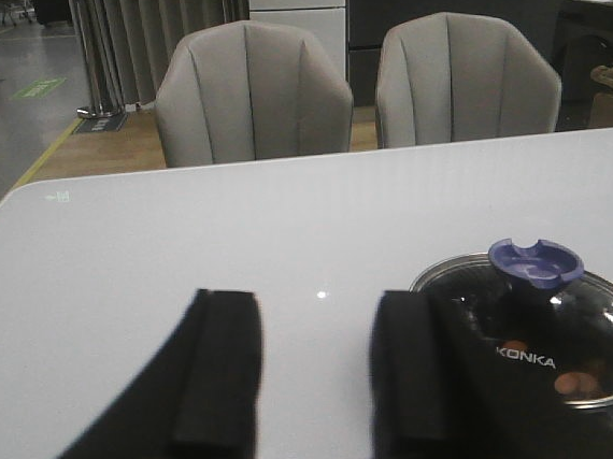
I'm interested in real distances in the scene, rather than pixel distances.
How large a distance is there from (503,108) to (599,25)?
990 mm

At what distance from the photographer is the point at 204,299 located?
0.136 meters

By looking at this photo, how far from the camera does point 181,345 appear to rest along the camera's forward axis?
123mm

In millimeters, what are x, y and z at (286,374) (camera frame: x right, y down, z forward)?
(-17, 126, 468)

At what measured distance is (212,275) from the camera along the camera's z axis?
0.618m

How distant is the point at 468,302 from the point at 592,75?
175.3cm

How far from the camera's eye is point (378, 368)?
0.099 meters

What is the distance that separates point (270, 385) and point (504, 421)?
1.308 ft

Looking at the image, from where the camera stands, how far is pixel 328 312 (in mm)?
542

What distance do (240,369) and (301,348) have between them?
385 millimetres

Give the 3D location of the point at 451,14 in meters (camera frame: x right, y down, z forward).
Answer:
(0.385, -0.572, 1.378)

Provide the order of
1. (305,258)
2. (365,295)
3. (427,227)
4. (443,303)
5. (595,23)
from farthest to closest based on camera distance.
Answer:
(595,23)
(427,227)
(305,258)
(365,295)
(443,303)

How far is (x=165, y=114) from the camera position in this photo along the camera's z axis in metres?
1.233

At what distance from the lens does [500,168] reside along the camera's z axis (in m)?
0.841

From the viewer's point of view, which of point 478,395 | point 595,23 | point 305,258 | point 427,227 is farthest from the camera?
point 595,23

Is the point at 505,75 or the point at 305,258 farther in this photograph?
the point at 505,75

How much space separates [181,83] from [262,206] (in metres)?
0.636

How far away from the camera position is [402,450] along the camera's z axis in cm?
9.0

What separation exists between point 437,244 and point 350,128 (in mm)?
717

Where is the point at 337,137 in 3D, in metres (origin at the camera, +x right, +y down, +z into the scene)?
(0.077, -0.233, 1.314)

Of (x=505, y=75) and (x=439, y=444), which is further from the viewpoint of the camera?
(x=505, y=75)

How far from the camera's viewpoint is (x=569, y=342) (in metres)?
0.356

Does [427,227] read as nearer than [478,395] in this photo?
No
